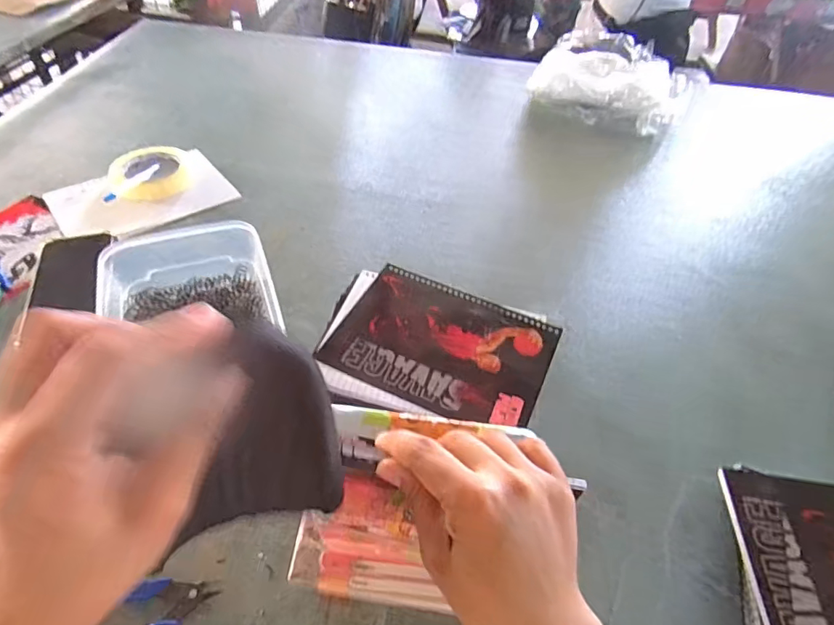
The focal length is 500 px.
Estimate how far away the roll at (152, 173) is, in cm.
70.8
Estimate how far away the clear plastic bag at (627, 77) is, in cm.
99.9
